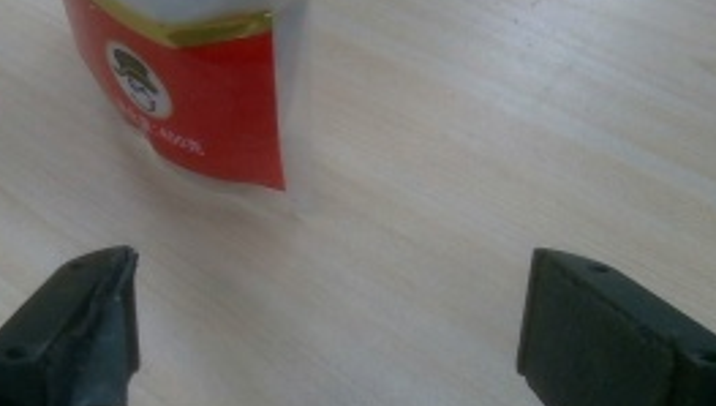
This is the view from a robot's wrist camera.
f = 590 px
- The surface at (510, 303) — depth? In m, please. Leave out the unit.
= 0.158
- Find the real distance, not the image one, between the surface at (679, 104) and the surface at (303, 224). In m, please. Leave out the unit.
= 0.130
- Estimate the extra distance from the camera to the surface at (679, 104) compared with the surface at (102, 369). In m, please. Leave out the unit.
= 0.133
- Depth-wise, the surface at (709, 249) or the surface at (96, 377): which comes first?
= surface at (96, 377)
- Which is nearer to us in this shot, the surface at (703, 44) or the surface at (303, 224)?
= surface at (303, 224)
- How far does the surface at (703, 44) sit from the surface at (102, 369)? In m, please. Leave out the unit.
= 0.229
